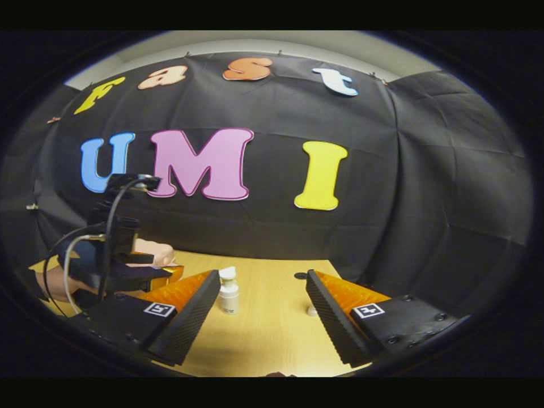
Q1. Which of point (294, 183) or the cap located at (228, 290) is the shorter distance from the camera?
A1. cap located at (228, 290)

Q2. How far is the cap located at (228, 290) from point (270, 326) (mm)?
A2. 157

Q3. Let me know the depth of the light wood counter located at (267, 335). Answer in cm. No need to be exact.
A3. 26

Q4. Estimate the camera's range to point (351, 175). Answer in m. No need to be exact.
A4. 0.56

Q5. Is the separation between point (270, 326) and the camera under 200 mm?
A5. No

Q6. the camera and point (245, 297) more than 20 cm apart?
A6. Yes

